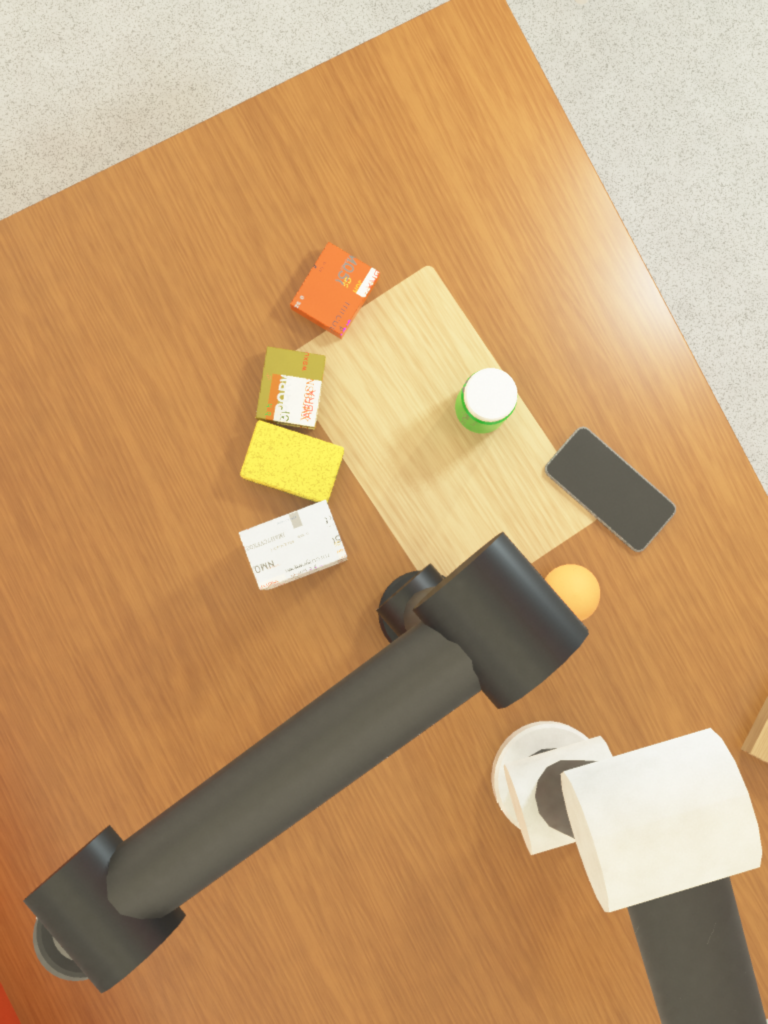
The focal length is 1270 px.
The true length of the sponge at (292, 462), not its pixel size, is eleven centimetres.
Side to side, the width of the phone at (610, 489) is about seven centimetres.
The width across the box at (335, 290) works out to seven centimetres.
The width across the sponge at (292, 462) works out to seven centimetres.
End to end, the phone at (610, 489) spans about fifteen centimetres.
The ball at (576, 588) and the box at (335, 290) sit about forty-four centimetres from each other.
